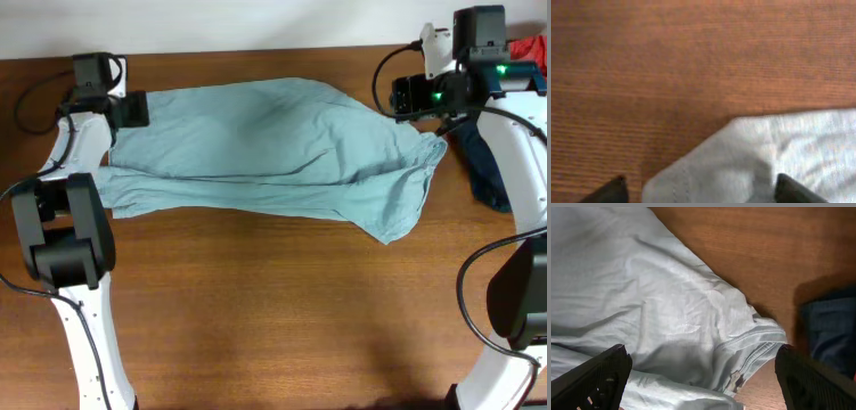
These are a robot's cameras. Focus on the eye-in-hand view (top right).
Query: How far is the shirt at (766, 182) laterally from where the fingertips are?
Result: Right by 3 cm
